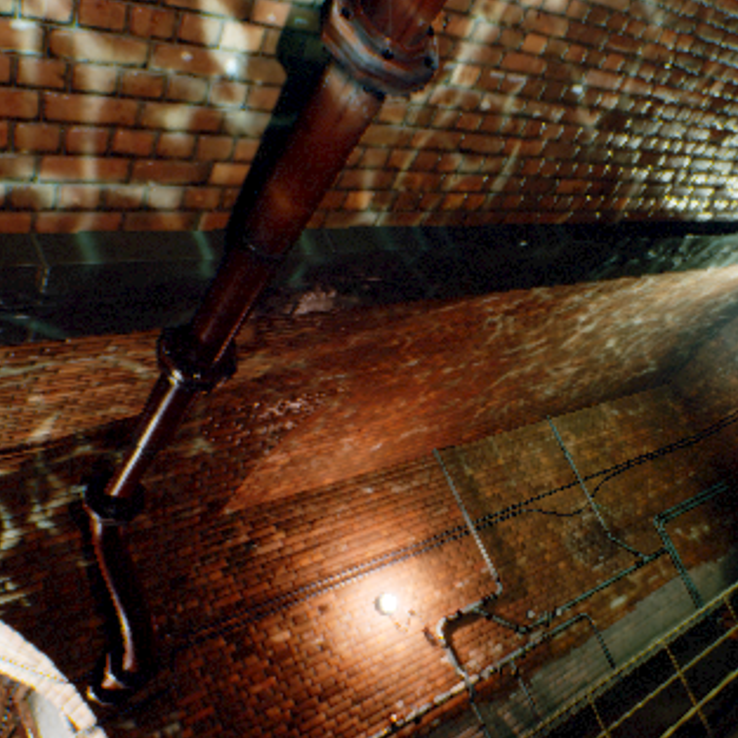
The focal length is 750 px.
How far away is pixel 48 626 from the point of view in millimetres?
6480

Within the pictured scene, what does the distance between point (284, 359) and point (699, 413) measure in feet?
30.5

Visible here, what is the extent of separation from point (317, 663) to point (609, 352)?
5645 mm

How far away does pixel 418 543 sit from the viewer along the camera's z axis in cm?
901

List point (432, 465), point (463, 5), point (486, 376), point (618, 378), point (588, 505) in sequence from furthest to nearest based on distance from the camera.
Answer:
1. point (618, 378)
2. point (588, 505)
3. point (432, 465)
4. point (486, 376)
5. point (463, 5)

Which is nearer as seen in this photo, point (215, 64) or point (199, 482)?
point (215, 64)

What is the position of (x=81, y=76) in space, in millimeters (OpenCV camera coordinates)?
(-893, -938, 2847)

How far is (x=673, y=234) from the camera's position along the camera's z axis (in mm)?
5623

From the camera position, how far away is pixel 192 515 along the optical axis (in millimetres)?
7006

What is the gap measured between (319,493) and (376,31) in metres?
6.85

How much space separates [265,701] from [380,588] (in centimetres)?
176

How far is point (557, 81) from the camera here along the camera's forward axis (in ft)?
12.8

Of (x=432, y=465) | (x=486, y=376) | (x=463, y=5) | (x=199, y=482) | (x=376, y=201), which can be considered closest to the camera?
(x=463, y=5)

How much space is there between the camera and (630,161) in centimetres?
479

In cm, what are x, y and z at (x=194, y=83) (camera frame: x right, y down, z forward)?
(-58, -101, 304)

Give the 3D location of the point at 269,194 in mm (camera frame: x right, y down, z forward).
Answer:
(-338, -653, 3138)

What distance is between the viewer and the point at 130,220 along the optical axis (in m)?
3.37

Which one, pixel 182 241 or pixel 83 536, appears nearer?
pixel 182 241

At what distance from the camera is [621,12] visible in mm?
3722

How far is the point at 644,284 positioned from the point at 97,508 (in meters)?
5.34

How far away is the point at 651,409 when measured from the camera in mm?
12470

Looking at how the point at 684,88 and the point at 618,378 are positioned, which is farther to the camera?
the point at 618,378

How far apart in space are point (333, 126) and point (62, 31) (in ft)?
2.76
